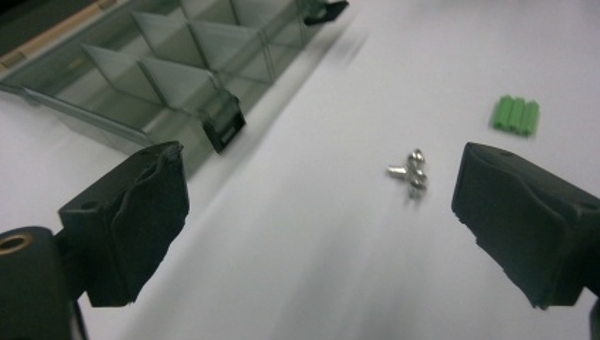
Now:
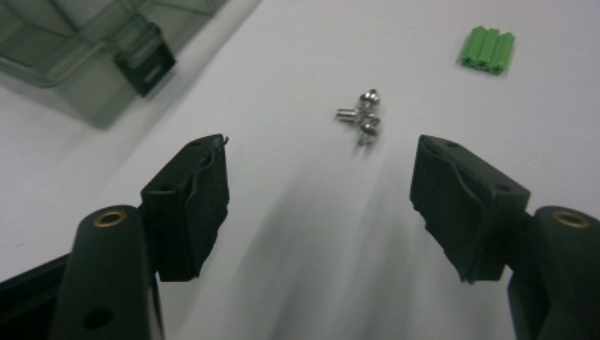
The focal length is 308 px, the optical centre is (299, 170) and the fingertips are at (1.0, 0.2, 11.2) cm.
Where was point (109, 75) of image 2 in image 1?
[196, 137]
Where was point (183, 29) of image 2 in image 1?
[247, 96]
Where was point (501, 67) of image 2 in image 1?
[529, 131]
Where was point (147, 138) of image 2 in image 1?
[223, 189]
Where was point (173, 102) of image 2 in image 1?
[243, 158]
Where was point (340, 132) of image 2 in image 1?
[391, 186]
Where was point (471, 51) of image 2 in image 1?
[502, 117]
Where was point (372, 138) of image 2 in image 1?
[421, 192]
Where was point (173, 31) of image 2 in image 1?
[241, 99]
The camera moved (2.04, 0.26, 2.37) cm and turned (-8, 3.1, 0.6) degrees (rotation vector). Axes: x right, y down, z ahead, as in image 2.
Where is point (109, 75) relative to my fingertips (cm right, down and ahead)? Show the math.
In image 1: (196, 137)
Lens distortion: small
Corrected for the turn = (196, 137) rotated by (8, -3.1, -0.6) degrees = (174, 93)
Disparity in x = 174 − 109 = 65 px
Pixels from centre = 174 − 299 = -125 px
Depth = (focal length × move right − pixels from centre × move ahead) ÷ disparity = (308 × 2.04 − (-125) × 2.37) ÷ 65 = (628.32 − (-296.25)) ÷ 65 = 924.57 ÷ 65 = 14.2 cm
Right of the camera = (x − centre x) × depth ÷ focal length = (109 − 299) × 14.2 ÷ 308 = -8.8 cm
Down from the camera = (y − centre y) × depth ÷ focal length = (75 − 170) × 14.2 ÷ 308 = -4.4 cm
Offset = (right, down, depth) − fingertips = (-8.8, -4.4, 14.2) − (1.0, 0.2, 11.2) = (-9.8, -4.6, 3.0) cm
Would closing now pinch that exact spot? no
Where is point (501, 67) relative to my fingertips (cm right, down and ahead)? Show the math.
In image 1: (529, 131)
Lens distortion: small
Corrected for the turn = (529, 131) rotated by (8, -3.1, -0.6) degrees = (509, 86)
Disparity in y = 86 − 67 = 19 px
Pixels from centre = 86 − 170 = -84 px
Depth = (focal length × move down − pixels from centre × move ahead) ÷ disparity = (308 × 0.26 − (-84) × 2.37) ÷ 19 = (80.08 − (-199.08)) ÷ 19 = 279.16 ÷ 19 = 14.7 cm
Right of the camera = (x − centre x) × depth ÷ focal length = (501 − 299) × 14.7 ÷ 308 = 9.6 cm
Down from the camera = (y − centre y) × depth ÷ focal length = (67 − 170) × 14.7 ÷ 308 = -4.9 cm
Offset = (right, down, depth) − fingertips = (9.6, -4.9, 14.7) − (1.0, 0.2, 11.2) = (8.6, -5.1, 3.5) cm
Would closing now pinch that exact spot? no
